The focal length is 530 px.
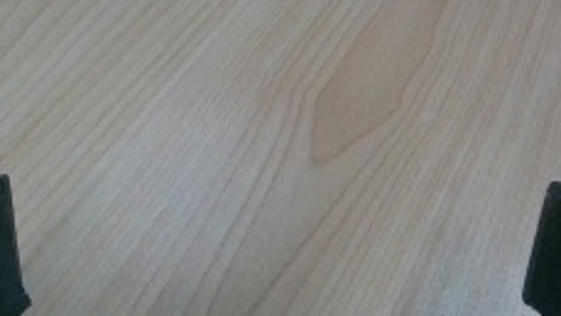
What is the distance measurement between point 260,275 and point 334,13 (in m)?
0.104

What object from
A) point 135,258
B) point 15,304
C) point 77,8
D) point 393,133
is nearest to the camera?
point 15,304

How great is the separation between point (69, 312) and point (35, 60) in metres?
0.092

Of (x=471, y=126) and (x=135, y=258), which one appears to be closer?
(x=135, y=258)

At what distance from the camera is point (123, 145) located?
0.148 metres

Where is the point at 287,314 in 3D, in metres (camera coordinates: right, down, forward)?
(0.001, 0.036, 0.121)

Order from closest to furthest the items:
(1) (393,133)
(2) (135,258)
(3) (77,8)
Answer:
(2) (135,258) → (1) (393,133) → (3) (77,8)

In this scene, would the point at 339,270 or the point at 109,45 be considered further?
the point at 109,45

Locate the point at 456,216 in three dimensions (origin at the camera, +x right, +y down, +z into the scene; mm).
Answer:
(45, 15, 141)

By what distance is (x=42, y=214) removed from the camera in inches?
5.20

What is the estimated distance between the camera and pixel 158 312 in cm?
11.8

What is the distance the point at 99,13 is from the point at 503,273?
0.151 meters

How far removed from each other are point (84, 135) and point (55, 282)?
47 millimetres

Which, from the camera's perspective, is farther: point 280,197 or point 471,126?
point 471,126

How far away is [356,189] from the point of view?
0.144 m

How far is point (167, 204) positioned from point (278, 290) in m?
0.037

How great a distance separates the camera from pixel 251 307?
4.76 inches

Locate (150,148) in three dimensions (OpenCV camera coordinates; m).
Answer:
(-0.037, -0.003, 0.149)

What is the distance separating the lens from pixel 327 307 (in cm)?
12.2

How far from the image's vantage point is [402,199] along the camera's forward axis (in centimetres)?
14.3

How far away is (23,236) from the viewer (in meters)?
0.128

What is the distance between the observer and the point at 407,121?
0.527 feet

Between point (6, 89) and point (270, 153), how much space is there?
0.087 metres
